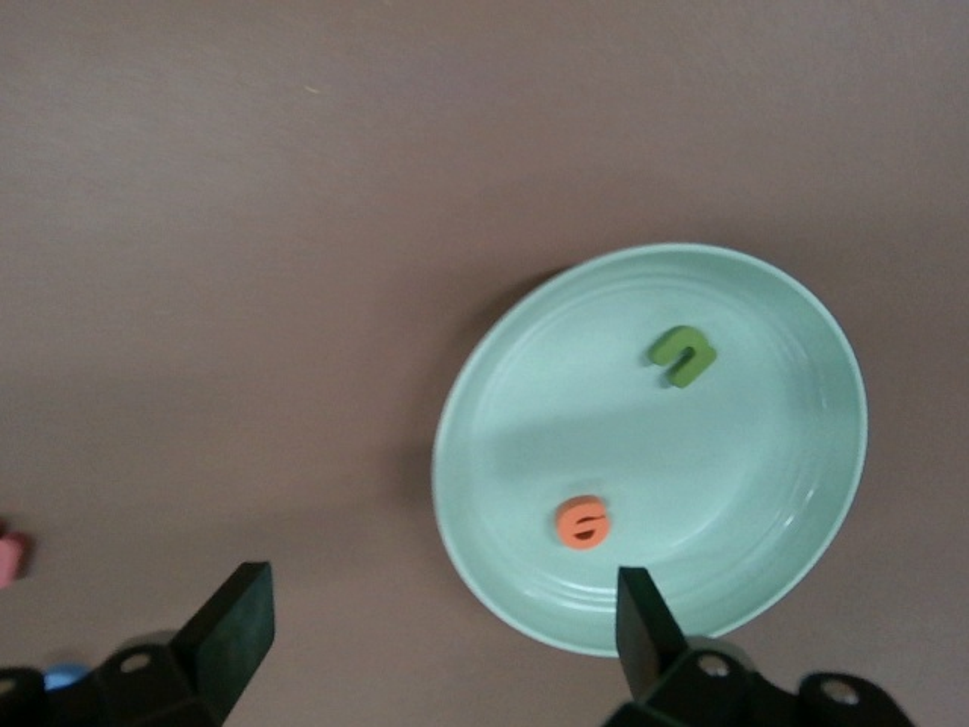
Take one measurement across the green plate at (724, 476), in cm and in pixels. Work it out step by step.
True size ≈ 19.5 cm
Opposite edges: (434, 487), (865, 405)
Size in pixels = √((865 - 434)² + (487 - 405)²) = 439 px
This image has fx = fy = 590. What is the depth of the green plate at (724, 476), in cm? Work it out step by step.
Distance = focal length × true size / size in pixels = 590 × 19.5 / 439 = 26.2 cm
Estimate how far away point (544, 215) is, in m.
0.252
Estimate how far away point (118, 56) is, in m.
0.223
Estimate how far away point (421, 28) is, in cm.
22.8
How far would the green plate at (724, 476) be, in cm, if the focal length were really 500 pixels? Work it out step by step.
Distance = focal length × true size / size in pixels = 500 × 19.5 / 439 = 22.2 cm
